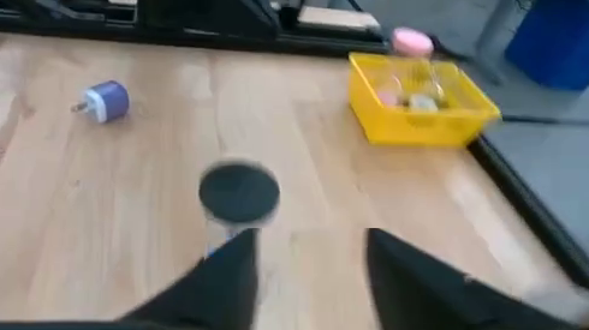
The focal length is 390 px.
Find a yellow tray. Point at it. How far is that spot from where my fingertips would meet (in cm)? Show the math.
Where the fingertips would meet: at (311, 243), depth ≈ 10.9 cm
Yellow tray: at (396, 125), depth ≈ 41.8 cm
Ahead = object depth - fingertip depth = 41.8 - 10.9 = 30.9 cm
Right of the fingertips ≈ 12.1 cm
Down from the fingertips ≈ -7.4 cm
Distance = √(ahead² + right² + down²) = √(30.9² + 12.1² + (-7.4)²) = 34.0 cm
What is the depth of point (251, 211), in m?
0.21
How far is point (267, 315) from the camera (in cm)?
27.5
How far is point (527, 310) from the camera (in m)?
0.06
